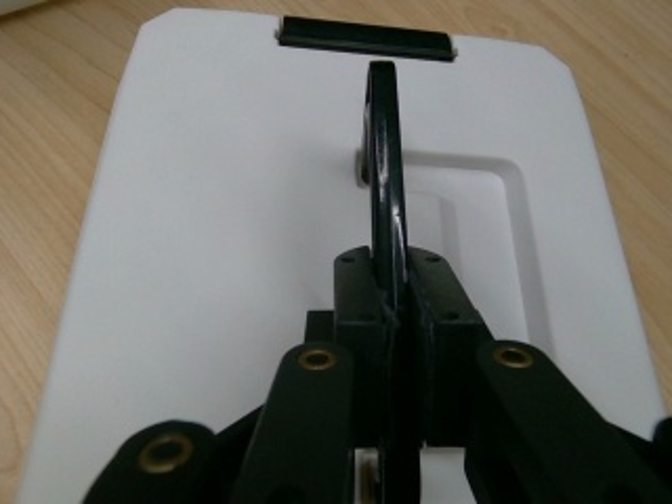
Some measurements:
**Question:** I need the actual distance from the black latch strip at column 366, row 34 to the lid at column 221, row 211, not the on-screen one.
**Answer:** approximately 8.9 centimetres

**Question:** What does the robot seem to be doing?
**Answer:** It seems to be gripping a thin dark piece, perhaps a handle, over a white lid or panel, maybe to lift or move it.

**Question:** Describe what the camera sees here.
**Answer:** A black gripper reaches in from the bottom, with its jaws closed around a thin, dark, upright object. Behind it is a white panel with angled corners, a recessed area and a black strip along its far edge. The panel rests on a surface with a light wood grain.

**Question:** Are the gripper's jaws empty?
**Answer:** No, they are holding a thin dark object.

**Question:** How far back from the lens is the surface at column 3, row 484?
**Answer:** approximately 15.7 centimetres

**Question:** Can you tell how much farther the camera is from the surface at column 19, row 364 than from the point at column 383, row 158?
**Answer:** approximately 6.8 centimetres

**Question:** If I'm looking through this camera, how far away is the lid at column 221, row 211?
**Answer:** approximately 15.7 centimetres

